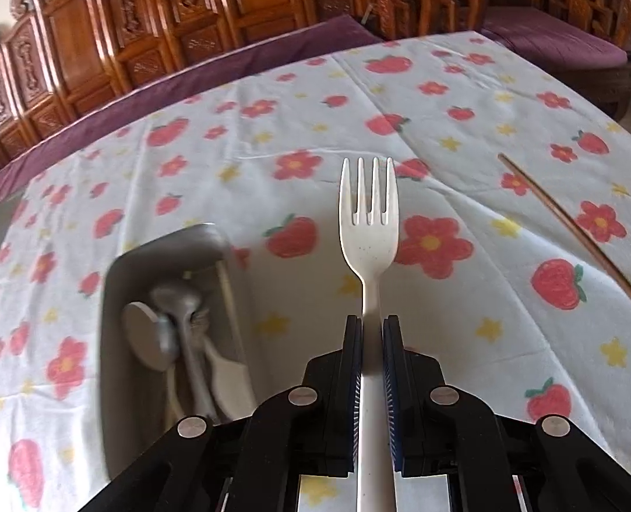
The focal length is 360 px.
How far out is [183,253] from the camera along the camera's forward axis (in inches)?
12.15

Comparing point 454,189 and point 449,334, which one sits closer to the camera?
point 449,334

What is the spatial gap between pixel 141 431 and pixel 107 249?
237 millimetres

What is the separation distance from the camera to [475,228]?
0.30m

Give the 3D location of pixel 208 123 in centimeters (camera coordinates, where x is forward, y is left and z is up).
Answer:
(51.4, 17.2, 20.2)

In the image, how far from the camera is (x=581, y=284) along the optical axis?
23.9 cm

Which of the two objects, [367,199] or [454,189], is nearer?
[367,199]

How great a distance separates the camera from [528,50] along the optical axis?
0.70 m

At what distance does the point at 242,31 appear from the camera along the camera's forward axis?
1.04 m

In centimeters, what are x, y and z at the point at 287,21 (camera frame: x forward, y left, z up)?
(104.7, 12.7, 80.3)

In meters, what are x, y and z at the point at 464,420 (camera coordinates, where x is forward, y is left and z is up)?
(0.068, -0.031, -0.037)

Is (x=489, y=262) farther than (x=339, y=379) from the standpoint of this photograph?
Yes

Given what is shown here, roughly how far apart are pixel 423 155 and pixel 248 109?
29.1 cm

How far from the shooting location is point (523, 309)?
9.53 inches

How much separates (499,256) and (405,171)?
0.452ft

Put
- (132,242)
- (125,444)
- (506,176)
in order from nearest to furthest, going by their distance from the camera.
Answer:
1. (125,444)
2. (506,176)
3. (132,242)

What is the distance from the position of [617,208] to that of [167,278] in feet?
1.52

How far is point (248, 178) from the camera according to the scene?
1.325 feet

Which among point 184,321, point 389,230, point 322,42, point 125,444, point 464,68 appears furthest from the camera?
point 322,42

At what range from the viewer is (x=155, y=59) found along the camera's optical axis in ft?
3.42

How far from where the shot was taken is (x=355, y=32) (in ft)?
3.05

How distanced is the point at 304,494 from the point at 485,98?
50.8 cm

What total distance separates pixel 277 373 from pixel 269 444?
0.20 meters
